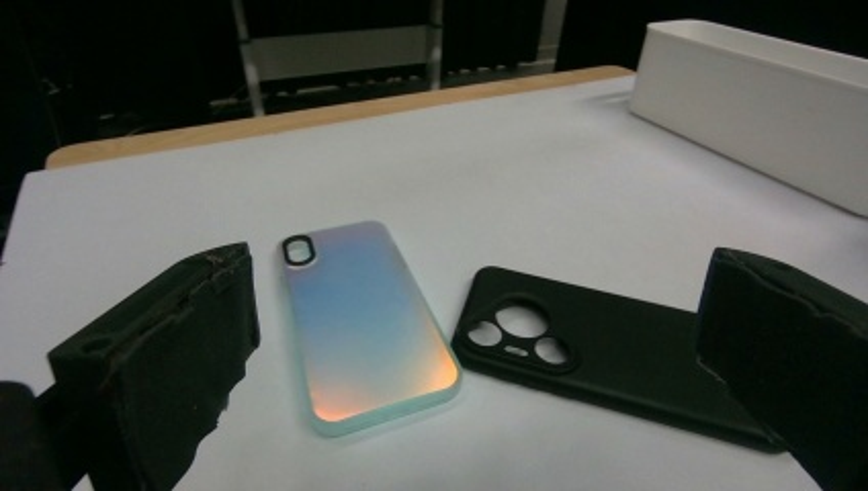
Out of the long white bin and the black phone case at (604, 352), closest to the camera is the black phone case.
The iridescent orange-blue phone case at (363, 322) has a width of 3 inches.
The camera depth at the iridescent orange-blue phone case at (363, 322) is 9 inches.
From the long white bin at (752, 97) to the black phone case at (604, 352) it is 13 inches.
